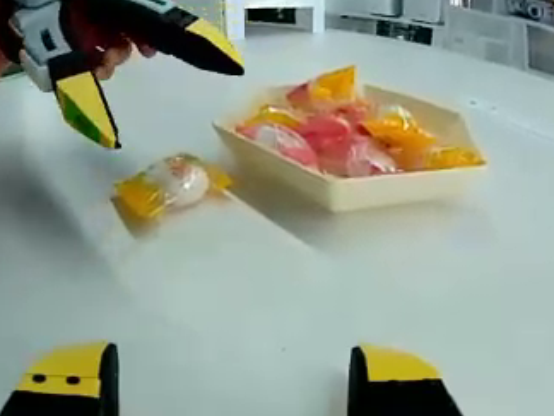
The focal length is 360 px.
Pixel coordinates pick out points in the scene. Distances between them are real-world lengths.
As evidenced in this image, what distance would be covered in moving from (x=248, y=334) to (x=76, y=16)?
0.24 meters

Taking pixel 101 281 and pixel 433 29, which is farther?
pixel 433 29

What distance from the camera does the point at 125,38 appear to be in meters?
0.22

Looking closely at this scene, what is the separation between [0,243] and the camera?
17.9 cm

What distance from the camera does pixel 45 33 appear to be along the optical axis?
0.17m

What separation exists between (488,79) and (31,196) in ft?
2.54

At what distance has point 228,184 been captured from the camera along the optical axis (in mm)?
234

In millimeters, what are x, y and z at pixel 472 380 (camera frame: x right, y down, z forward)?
(84, 74, 123)

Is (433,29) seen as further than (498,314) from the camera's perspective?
Yes

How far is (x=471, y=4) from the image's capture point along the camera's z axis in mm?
4296

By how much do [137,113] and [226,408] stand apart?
343mm

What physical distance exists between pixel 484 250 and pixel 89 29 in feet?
1.01

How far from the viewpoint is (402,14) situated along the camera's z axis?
7.181ft

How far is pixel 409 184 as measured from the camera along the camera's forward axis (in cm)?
20.2

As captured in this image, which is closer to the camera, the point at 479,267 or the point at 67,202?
the point at 479,267

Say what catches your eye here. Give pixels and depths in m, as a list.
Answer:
- bowl (354, 192): 0.199 m

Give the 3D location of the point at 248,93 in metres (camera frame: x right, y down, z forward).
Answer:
(-0.034, -0.145, 0.440)

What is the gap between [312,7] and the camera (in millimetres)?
998
